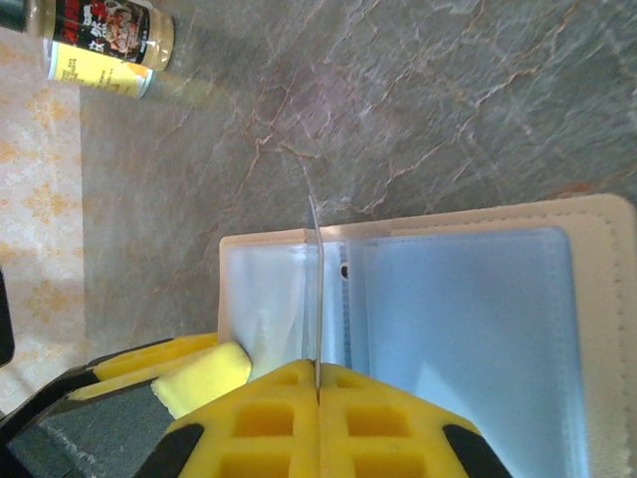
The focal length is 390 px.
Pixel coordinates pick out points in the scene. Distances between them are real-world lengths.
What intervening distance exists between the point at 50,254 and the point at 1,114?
0.206m

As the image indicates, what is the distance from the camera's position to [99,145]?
43.4cm

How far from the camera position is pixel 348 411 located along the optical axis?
70 millimetres

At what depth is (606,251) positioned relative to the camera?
7.8 cm

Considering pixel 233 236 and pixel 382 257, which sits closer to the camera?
pixel 382 257

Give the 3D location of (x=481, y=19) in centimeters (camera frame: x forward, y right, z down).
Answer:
(9.8, 4.0, -5.5)

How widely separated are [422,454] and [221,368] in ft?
0.363

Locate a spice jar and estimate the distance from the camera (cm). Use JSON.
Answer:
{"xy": [100, 45], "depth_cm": 24.1}

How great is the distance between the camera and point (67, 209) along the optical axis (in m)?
0.580

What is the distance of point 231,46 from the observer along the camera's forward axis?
0.651ft

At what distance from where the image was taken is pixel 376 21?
0.410 ft

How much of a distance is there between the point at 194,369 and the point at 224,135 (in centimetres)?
11.9

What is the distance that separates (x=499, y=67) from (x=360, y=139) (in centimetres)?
4.8

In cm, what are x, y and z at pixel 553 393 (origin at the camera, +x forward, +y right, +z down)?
(8.6, 5.1, 3.5)

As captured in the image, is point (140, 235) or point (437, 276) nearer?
point (437, 276)

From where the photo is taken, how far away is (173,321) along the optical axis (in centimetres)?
26.1

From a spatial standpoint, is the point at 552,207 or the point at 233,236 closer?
the point at 552,207

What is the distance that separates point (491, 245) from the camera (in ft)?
0.317
